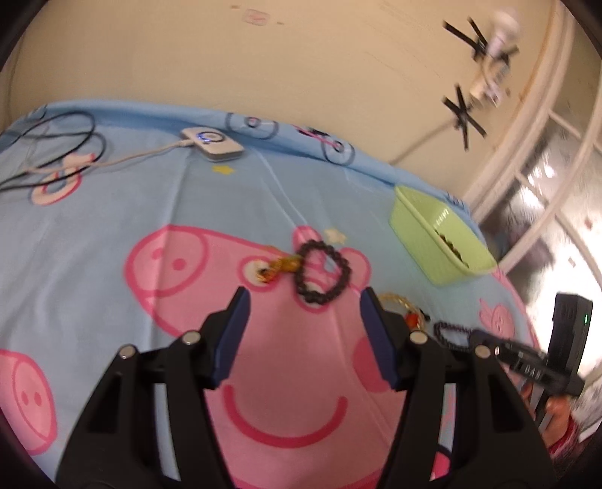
Give the depth of point (349, 58) relative to the camera. Answer in a sentence.
The camera depth at point (349, 58) is 0.298 meters.
What is the distance between the camera and point (344, 285)? Answer in a sentence.
As far as I can tell, point (344, 285) is 0.199 meters from the camera.
Which one is less deep in the scene, point (252, 413) or point (292, 245)? Answer in a sentence.
In the comparison between point (252, 413) and point (292, 245), the closer to the camera is point (252, 413).
